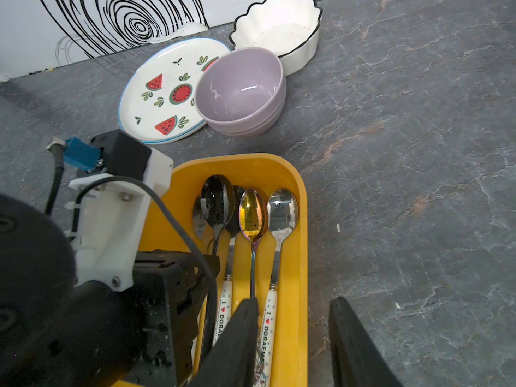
Prompt: How much farther forward along the gripper's pointing direction is the lilac bowl near (x=241, y=84) than the fingertips?
Response: ~281 millimetres

Prompt: am i left of the lilac bowl near (x=241, y=84)
Response: no

Prompt: Looking at the image, is the white scalloped bowl near (x=279, y=25) situated on the gripper's left or right?
Response: left

Prompt: how far r the fingers from the steel spoon near (x=253, y=216)
Response: ~165 millimetres

Prompt: How far forward along the approach axis does the white scalloped bowl near (x=279, y=25) sit relative to the gripper's fingertips?
Response: ~397 millimetres

